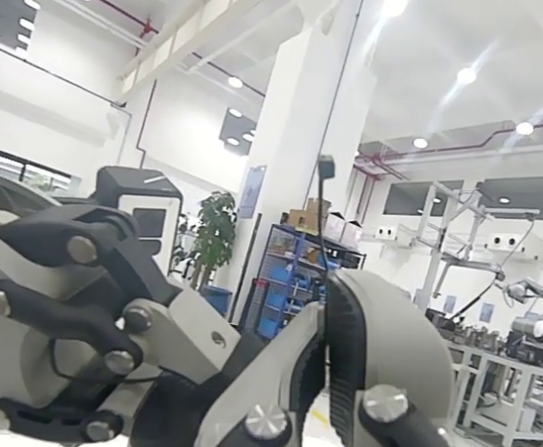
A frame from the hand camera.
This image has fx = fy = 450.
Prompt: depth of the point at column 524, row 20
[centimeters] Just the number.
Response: 504.1

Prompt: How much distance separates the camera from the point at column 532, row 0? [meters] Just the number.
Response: 4.592

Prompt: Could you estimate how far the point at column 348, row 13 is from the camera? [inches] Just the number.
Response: 212.5

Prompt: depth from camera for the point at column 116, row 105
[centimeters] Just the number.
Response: 864.7

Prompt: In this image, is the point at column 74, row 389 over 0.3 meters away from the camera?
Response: nope

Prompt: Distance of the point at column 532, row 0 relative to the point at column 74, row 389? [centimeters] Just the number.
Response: 568.2

